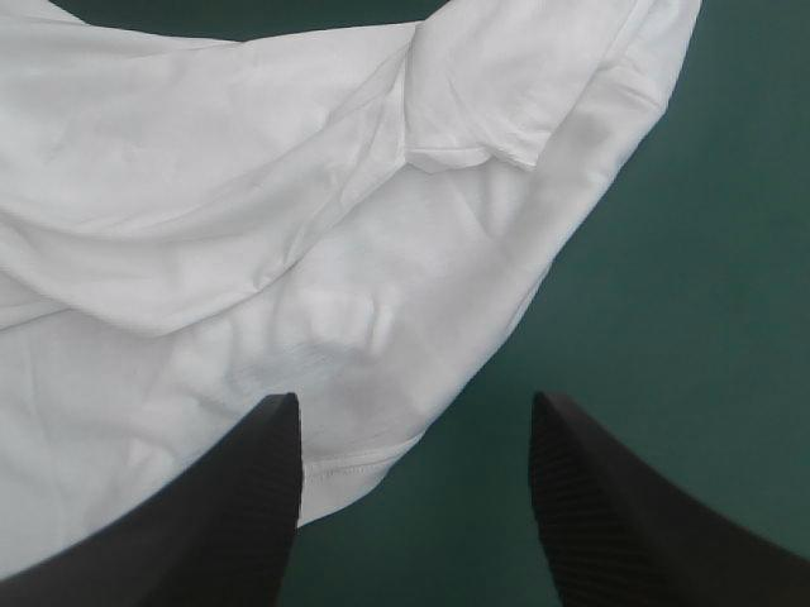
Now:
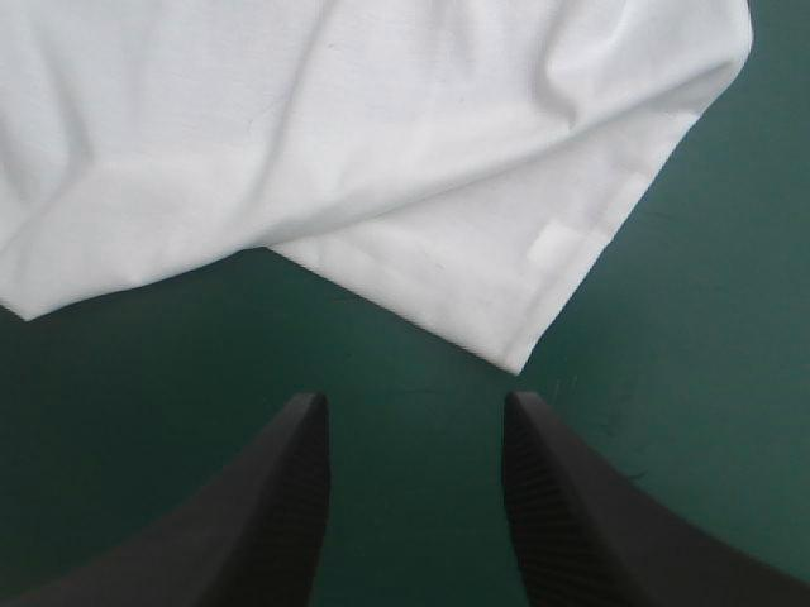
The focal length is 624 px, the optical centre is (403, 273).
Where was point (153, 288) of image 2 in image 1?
out of view
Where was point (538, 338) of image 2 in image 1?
out of view
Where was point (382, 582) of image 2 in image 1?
out of view
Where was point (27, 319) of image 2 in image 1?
out of view
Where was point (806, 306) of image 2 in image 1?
out of view
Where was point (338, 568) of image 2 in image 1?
out of view
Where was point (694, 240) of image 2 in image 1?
out of view
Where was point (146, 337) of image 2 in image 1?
out of view
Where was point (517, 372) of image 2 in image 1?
out of view
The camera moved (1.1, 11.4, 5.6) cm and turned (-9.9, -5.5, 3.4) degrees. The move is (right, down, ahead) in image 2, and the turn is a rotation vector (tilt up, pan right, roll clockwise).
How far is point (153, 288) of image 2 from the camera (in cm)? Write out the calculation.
In image 1: out of view, so can't triangulate
Depth ~ 29.2 cm
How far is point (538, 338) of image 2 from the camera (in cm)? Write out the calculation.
In image 1: out of view, so can't triangulate
Depth ~ 25.9 cm
